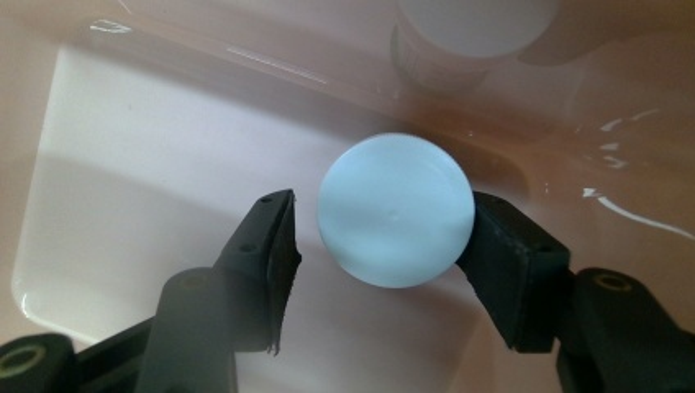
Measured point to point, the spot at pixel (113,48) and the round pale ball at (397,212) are 5.6 inches apart.
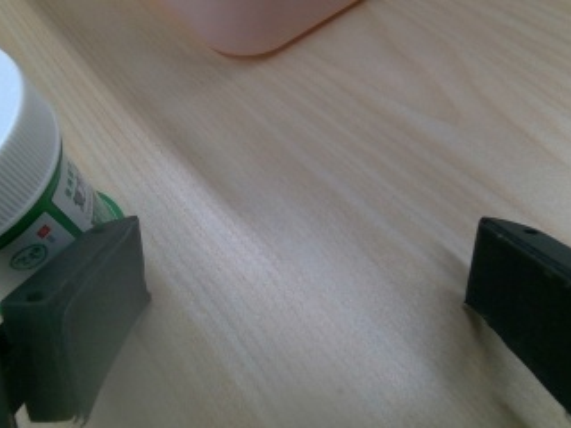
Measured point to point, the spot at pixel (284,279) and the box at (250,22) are 3.4 inches apart.
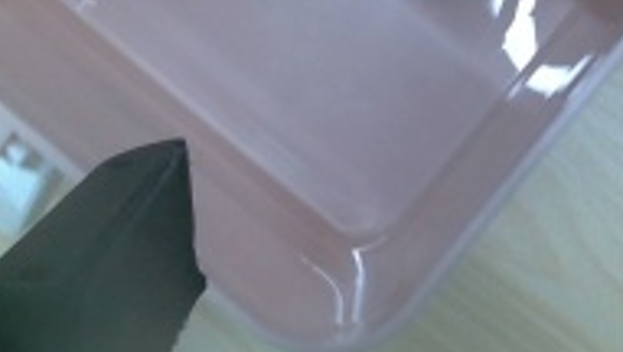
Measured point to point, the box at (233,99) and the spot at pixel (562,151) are 5.2 inches apart.
